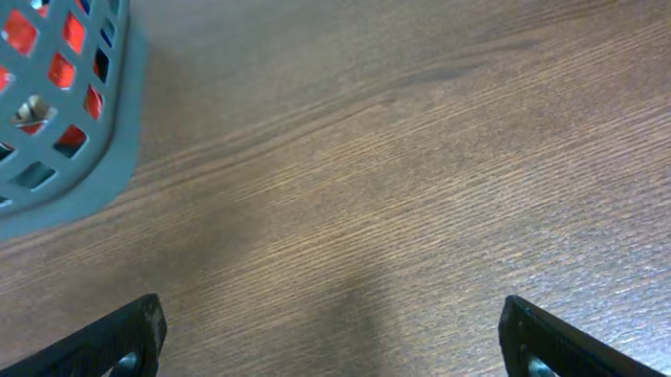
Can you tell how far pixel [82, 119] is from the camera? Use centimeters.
19.1 cm.
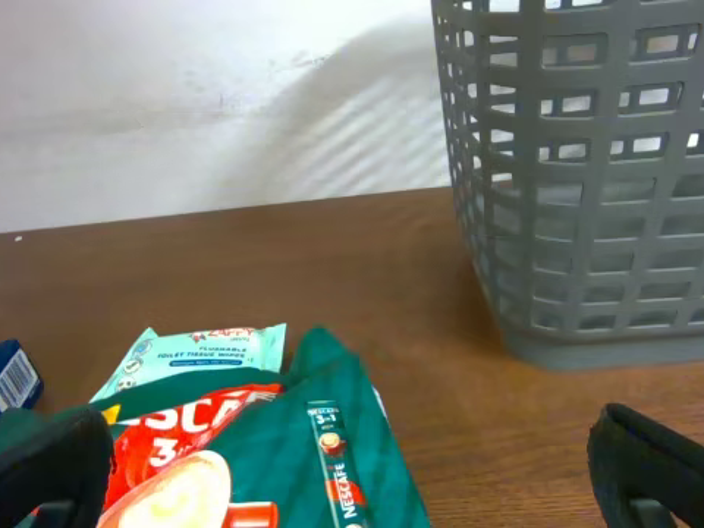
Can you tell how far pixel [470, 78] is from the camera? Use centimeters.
25.6 cm.
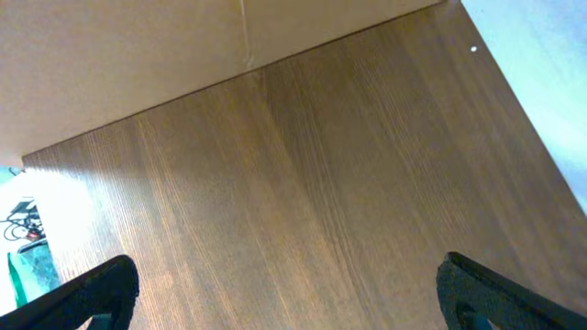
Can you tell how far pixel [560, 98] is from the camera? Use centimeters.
46.5 cm.
